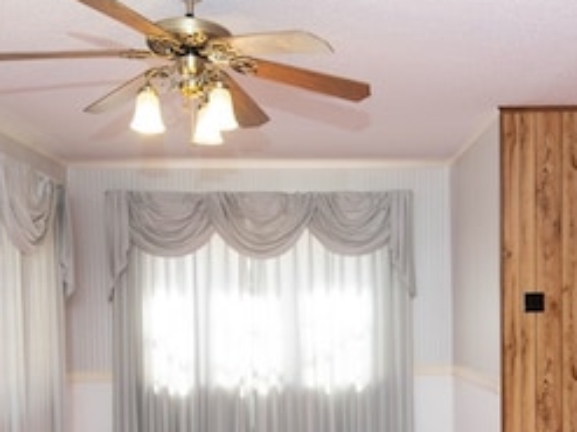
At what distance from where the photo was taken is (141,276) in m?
5.54

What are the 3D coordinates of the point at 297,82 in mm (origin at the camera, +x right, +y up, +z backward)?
(42, 444, -2454)

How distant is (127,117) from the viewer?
435 cm

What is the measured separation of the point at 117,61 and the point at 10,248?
61.4 inches

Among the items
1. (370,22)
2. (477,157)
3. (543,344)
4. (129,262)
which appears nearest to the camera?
(370,22)

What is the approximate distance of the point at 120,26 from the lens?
2.93 meters

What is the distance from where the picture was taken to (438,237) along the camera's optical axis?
5617mm

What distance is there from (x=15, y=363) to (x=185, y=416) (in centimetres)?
155

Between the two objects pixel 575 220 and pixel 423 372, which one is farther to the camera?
pixel 423 372

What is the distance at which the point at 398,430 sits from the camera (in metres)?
5.39

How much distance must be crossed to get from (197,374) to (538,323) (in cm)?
266

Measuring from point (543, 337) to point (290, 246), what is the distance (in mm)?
2143

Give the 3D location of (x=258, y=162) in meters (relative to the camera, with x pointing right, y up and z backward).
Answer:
(-0.21, 0.40, -5.57)

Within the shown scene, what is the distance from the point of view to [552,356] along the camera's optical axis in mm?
3962

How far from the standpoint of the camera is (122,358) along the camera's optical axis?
5448 millimetres

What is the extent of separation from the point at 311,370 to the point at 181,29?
146 inches

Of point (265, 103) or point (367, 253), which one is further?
point (367, 253)

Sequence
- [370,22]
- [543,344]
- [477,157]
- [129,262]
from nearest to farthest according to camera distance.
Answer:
1. [370,22]
2. [543,344]
3. [477,157]
4. [129,262]

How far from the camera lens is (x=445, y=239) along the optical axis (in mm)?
5614

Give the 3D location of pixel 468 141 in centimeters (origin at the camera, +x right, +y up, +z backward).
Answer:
(127, 51, -489)

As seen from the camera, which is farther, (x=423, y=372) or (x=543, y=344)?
(x=423, y=372)

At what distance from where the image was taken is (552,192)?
160 inches

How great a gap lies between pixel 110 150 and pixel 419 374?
2.91 metres
